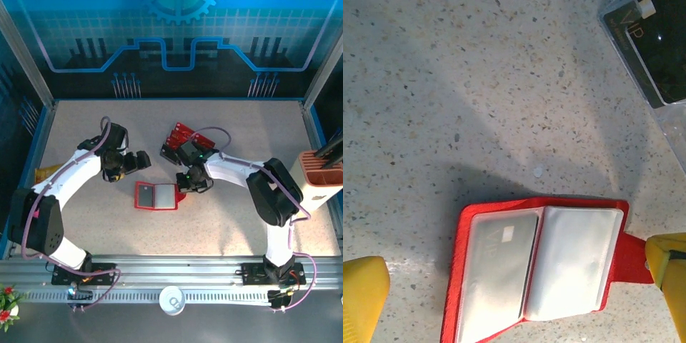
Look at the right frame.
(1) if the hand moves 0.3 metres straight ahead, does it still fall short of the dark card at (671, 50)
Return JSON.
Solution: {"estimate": false}
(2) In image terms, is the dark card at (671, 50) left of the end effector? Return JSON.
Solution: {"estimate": false}
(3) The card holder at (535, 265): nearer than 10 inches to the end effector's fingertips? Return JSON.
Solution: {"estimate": true}
